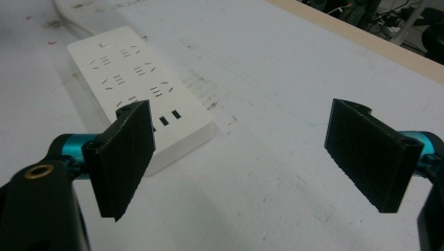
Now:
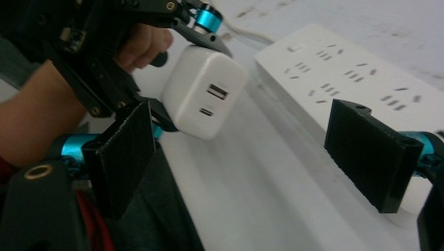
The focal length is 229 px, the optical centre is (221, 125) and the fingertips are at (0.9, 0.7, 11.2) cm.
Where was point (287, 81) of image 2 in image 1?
[88, 70]
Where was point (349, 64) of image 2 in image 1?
[140, 62]
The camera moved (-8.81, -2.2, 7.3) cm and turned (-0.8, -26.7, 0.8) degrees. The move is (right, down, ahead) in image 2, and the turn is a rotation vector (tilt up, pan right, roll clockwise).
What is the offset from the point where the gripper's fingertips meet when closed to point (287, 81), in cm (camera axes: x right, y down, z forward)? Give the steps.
Same point in image 1: (88, 70)
Lens distortion: small
With the camera's turn undone = (88, 70) rotated by (0.8, 26.7, -0.8) degrees = (206, 75)
Disparity in x = 206 - 287 = -81 px
Pixels from centre = 206 - 221 = -15 px
Depth = (focal length * move right - pixels from centre * move ahead) / disparity = (229 * (-8.81) - (-15) * 7.3) / (-81) = (-2017.49 - (-109.5)) / (-81) = -1907.99 / (-81) = 23.6 cm
Right of the camera = (x - centre x) * depth / focal length = (287 - 221) * 23.6 / 229 = 6.8 cm
Down from the camera = (y - centre y) * depth / focal length = (81 - 125) * 23.6 / 229 = -4.5 cm
Offset = (right, down, depth) - fingertips = (6.8, -4.5, 23.6) - (0.9, 0.7, 11.2) = (5.9, -5.2, 12.4) cm
If I closed now, would that point be between the fingertips? no
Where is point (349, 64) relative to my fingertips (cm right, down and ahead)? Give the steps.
Same point in image 1: (140, 62)
Lens distortion: small
With the camera's turn undone = (140, 62) rotated by (0.8, 26.7, -0.8) degrees = (249, 62)
Disparity in x = 249 - 349 = -100 px
Pixels from centre = 249 - 221 = 28 px
Depth = (focal length * move right - pixels from centre * move ahead) / disparity = (229 * (-8.81) - 28 * 7.3) / (-100) = (-2017.49 - 204.4) / (-100) = -2221.89 / (-100) = 22.2 cm
Right of the camera = (x - centre x) * depth / focal length = (349 - 221) * 22.2 / 229 = 12.4 cm
Down from the camera = (y - centre y) * depth / focal length = (64 - 125) * 22.2 / 229 = -5.9 cm
Offset = (right, down, depth) - fingertips = (12.4, -5.9, 22.2) - (0.9, 0.7, 11.2) = (11.5, -6.6, 11.0) cm
If I closed now, would that point be between the fingertips? no
